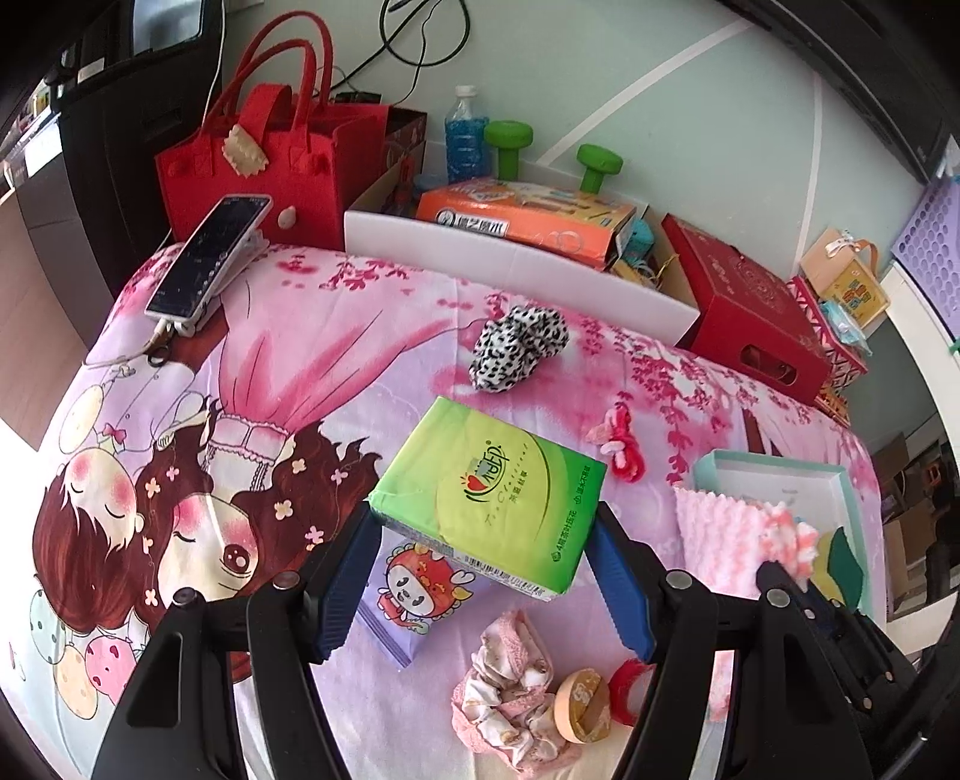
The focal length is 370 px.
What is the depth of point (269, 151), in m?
0.290
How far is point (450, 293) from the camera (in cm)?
34.0
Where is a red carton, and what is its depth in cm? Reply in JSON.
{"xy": [750, 300], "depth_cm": 42.5}
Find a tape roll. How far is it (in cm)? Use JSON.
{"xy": [582, 702], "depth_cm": 15.3}
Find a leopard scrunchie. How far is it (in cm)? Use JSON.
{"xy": [519, 348], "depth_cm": 25.6}
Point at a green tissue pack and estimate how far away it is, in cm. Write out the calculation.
Position in the image: (486, 498)
Endpoints: (395, 455), (587, 539)
Apparent size = √((587 - 395)² + (539 - 455)²) = 210 px
Real size ≈ 6.3 cm
Depth = focal length × real size / apparent size = 370 × 6.3 / 210 = 11.1 cm
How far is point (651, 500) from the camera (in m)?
0.266
